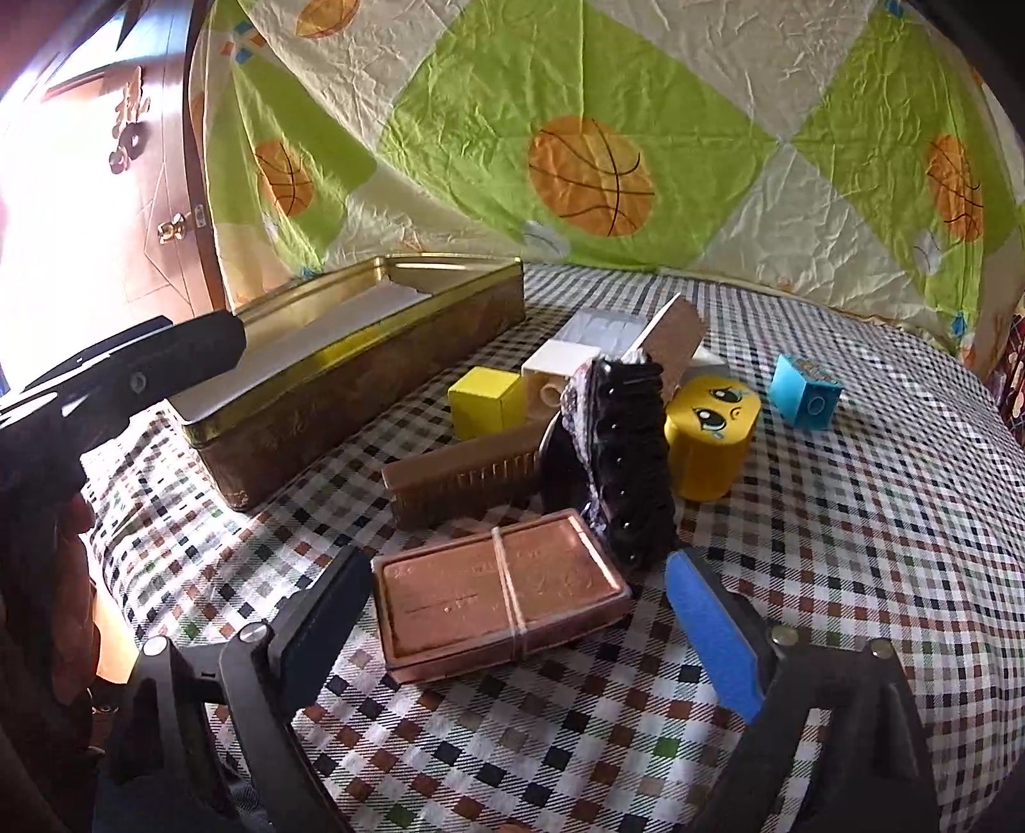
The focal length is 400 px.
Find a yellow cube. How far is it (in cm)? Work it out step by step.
Position in the image: (484, 401)
Endpoints: (450, 408), (525, 392)
Apparent size = √((525 - 450)² + (408 - 392)²) = 77 px
Physical size ≈ 3.7 cm
Distance = focal length × physical size / apparent size = 400 × 3.7 / 77 = 19.2 cm
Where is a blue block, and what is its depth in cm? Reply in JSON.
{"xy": [804, 388], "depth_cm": 17.9}
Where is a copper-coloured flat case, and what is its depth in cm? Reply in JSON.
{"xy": [500, 603], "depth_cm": 10.7}
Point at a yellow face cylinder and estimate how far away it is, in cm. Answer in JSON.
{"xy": [712, 436], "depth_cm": 14.2}
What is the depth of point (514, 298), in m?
0.312
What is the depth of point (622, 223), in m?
0.418
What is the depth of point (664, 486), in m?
0.126
